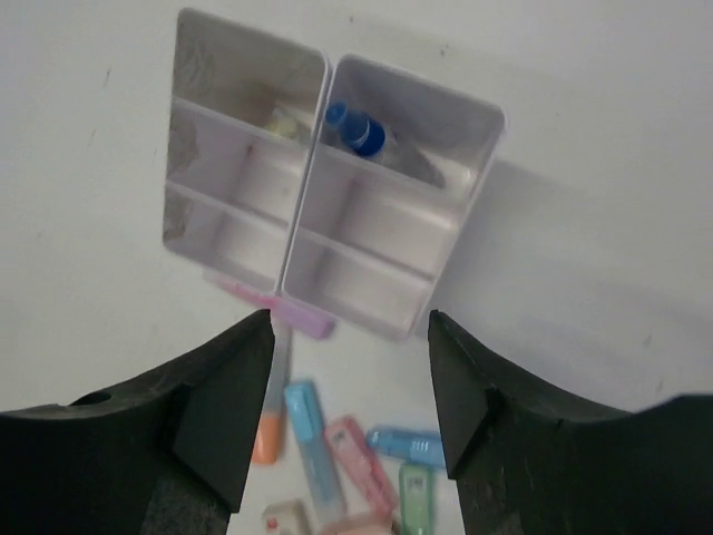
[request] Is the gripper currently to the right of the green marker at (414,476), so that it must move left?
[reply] no
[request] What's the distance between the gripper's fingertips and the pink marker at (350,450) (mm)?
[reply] The pink marker at (350,450) is 240 mm away.
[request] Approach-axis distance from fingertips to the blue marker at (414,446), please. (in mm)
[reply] The blue marker at (414,446) is 30 mm ahead.
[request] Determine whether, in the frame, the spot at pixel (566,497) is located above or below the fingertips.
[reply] In the frame, the spot at pixel (566,497) is below the fingertips.
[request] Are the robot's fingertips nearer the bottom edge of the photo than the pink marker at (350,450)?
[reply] No.
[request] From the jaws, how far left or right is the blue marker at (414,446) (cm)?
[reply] That's 4.4 cm right.
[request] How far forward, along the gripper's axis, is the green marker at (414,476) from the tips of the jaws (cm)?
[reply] Around 1.2 cm to go.
